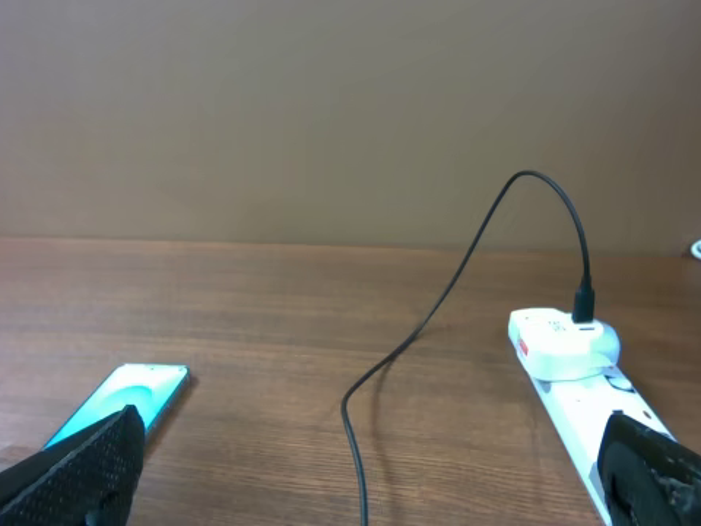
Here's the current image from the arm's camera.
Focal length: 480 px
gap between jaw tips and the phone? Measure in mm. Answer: It measures 352 millimetres.
